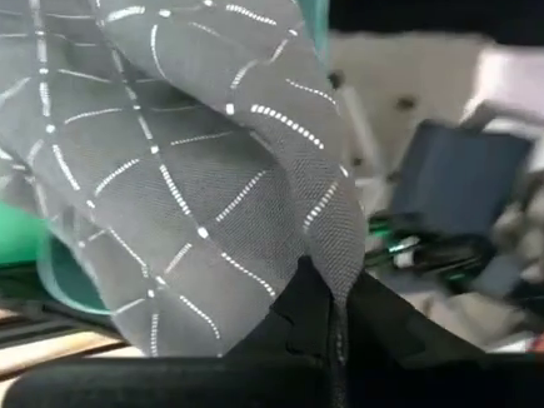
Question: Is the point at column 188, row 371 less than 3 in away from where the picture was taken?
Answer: Yes.

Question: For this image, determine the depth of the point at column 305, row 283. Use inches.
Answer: About 3.4 in.

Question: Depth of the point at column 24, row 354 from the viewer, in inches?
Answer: About 15.4 in.

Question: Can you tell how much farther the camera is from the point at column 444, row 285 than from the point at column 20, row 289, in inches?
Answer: About 6.8 in.

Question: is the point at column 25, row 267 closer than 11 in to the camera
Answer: No.

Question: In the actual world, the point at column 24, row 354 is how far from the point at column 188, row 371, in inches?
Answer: About 17.4 in.

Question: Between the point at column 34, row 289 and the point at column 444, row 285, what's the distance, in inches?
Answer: About 18.7 in.

